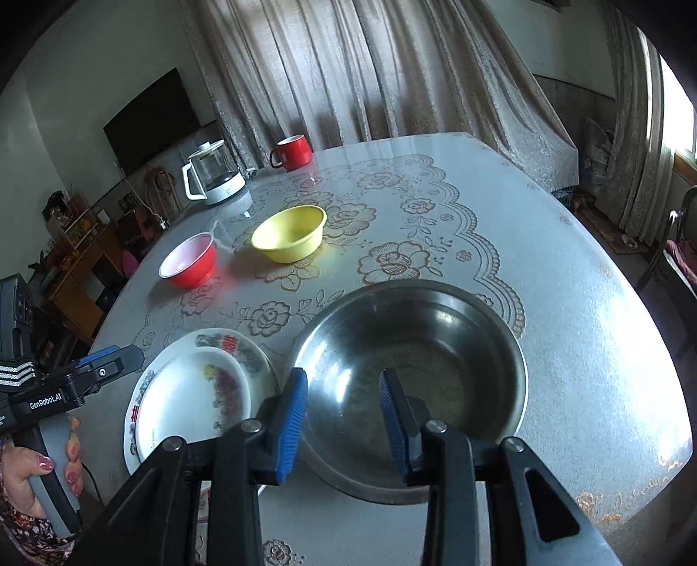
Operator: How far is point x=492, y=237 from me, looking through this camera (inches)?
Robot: 12.6 in
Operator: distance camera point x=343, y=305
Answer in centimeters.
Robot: 22.8 cm
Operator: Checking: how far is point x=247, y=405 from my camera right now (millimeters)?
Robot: 197 mm
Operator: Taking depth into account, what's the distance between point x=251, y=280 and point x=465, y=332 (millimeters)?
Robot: 300 mm
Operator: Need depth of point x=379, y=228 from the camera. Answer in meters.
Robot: 0.386 m
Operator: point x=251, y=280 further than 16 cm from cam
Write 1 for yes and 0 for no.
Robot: 1
